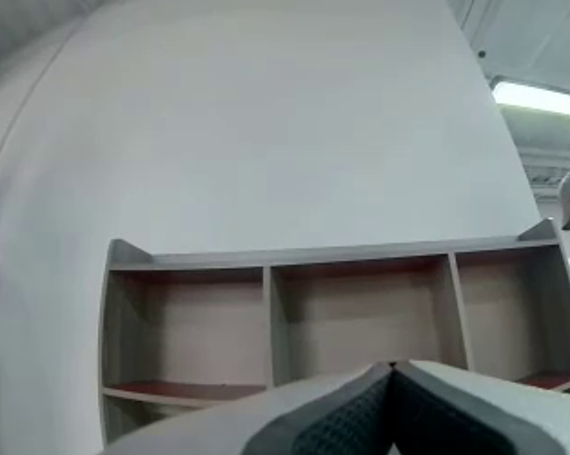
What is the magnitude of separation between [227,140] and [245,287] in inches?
15.69

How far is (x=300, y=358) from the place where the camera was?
519mm

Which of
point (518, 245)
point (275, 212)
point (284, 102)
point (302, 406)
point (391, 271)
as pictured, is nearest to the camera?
point (302, 406)

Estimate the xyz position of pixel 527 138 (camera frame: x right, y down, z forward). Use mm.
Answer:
(2453, -993, 2031)

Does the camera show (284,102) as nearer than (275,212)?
No

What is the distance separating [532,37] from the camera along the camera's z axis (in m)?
1.191

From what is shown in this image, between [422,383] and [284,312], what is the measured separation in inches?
18.21

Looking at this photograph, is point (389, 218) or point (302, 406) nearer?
point (302, 406)

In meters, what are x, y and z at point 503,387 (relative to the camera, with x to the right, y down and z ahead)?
(0.065, 0.053, 0.060)

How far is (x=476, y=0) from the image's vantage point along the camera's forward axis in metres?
1.146

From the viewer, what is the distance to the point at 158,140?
0.807m

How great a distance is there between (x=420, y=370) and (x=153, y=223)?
72.1 centimetres

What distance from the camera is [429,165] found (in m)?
0.617

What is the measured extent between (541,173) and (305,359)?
12.288 ft

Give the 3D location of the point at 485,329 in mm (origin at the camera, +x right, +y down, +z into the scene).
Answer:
(405, 224, 448)

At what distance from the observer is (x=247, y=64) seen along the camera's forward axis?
2.885 ft

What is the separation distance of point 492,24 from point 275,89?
1748mm

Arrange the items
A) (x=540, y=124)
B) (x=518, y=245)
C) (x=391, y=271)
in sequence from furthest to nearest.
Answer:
(x=540, y=124) → (x=391, y=271) → (x=518, y=245)

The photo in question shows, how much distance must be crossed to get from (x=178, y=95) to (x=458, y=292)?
3.157 feet

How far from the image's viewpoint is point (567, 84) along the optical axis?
1.368 m

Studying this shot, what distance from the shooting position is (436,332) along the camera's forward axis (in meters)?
0.471

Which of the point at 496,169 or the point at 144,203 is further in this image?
the point at 144,203

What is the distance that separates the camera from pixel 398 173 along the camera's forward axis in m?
0.626
